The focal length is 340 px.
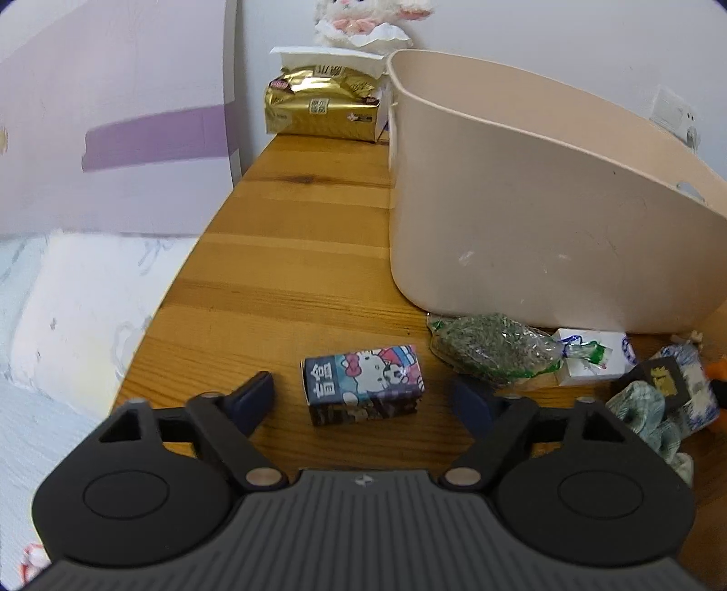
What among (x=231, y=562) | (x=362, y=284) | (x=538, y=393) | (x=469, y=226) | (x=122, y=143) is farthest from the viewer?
(x=122, y=143)

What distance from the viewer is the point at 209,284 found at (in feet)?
0.683

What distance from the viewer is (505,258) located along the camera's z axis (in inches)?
5.85

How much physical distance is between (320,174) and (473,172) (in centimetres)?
21.3

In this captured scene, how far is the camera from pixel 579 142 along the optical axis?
0.888ft

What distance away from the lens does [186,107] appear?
435 millimetres

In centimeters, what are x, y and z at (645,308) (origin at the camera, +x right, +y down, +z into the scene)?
(18.1, 0.7, 16.6)

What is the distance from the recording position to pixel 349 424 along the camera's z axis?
0.510 ft

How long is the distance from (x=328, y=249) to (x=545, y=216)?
0.149 meters

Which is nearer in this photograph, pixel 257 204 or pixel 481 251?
pixel 481 251

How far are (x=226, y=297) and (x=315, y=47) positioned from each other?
11.84 inches

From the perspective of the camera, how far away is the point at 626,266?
138mm

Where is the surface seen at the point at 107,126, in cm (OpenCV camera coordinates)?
(-48.5, -32.2, 43.5)

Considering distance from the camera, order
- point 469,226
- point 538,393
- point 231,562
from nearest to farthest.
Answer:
point 231,562, point 469,226, point 538,393

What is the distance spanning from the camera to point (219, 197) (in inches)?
21.54

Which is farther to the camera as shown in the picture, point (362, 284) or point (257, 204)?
point (257, 204)

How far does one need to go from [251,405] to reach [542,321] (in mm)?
165

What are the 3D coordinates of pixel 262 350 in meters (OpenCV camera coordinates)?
(-0.057, 0.028, 0.179)

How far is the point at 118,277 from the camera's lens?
0.537 m

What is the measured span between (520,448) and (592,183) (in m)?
0.101

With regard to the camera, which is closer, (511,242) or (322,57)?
(511,242)

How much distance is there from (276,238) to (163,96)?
0.436 m

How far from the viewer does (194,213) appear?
22.44 inches
